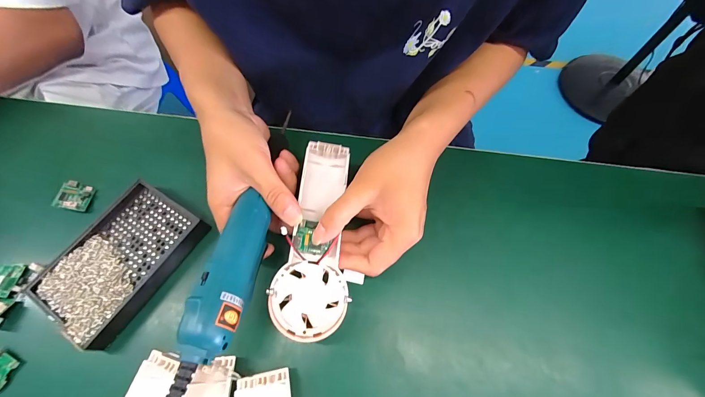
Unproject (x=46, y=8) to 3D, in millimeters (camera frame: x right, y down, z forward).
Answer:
(-413, -256, 419)

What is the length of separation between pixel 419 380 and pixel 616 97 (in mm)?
1515

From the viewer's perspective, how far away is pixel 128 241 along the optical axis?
0.306m

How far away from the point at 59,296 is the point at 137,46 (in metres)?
0.570

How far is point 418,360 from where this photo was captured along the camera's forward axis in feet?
0.877

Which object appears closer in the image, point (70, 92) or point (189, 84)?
point (189, 84)

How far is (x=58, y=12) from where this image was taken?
16.89 inches

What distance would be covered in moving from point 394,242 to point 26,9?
55.7 cm

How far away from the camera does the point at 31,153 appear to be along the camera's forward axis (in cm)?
40.2

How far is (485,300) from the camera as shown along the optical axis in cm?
29.0

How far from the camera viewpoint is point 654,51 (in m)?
1.079

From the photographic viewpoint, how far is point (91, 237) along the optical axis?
0.998 ft

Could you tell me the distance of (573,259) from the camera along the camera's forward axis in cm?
31.8

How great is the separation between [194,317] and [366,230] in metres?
0.158

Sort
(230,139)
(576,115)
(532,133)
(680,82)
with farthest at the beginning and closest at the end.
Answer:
(532,133) → (576,115) → (680,82) → (230,139)

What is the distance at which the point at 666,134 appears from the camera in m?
0.332

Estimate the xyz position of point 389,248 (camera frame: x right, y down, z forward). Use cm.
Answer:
(3.0, 4.1, 25.5)

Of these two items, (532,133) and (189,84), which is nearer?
(189,84)

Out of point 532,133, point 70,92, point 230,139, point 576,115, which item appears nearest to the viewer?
point 230,139

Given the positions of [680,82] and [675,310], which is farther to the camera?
[680,82]

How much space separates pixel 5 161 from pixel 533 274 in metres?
0.645

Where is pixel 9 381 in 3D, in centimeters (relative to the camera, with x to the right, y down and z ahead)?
(-29.4, 15.6, 26.5)
